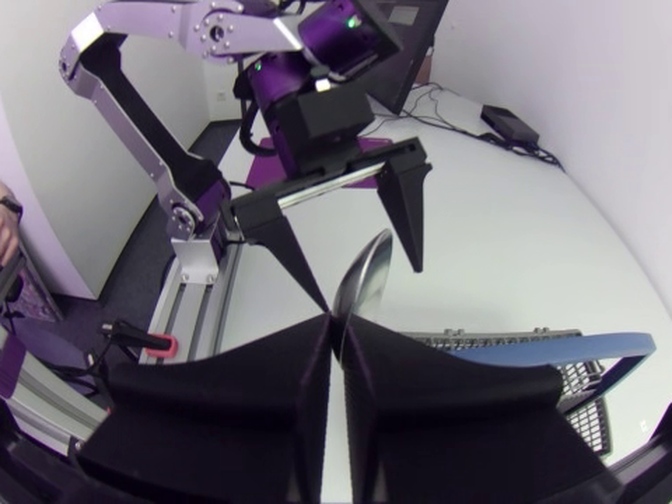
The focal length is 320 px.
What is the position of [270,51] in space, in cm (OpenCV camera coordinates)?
(-4.8, -14.3, 19.2)

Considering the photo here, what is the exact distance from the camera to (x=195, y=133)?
2.319m

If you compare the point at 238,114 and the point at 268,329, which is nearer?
the point at 268,329

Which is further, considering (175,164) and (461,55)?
(461,55)

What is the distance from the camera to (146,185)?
1650mm

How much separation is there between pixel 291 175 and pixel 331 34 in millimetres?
105

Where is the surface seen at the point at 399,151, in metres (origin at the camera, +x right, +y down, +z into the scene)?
(0.050, -0.078, 0.236)

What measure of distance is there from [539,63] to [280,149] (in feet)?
3.660

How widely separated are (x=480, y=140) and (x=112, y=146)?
5.439 feet

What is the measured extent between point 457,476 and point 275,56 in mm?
258

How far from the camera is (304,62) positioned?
0.206m

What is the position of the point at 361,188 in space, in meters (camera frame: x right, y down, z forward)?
(0.053, -0.131, 0.647)

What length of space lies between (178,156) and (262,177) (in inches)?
12.18

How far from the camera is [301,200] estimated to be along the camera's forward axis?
22.7 centimetres

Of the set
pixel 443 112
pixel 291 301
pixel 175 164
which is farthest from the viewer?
pixel 443 112

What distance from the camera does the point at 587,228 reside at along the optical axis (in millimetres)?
588

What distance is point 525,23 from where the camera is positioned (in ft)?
2.629

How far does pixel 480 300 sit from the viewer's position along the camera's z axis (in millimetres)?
447

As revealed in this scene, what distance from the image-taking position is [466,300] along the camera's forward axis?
1.462ft

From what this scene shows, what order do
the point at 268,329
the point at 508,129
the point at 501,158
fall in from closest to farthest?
the point at 268,329
the point at 501,158
the point at 508,129

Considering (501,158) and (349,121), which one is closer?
(349,121)

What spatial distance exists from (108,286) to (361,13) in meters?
1.635

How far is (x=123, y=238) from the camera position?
1455mm
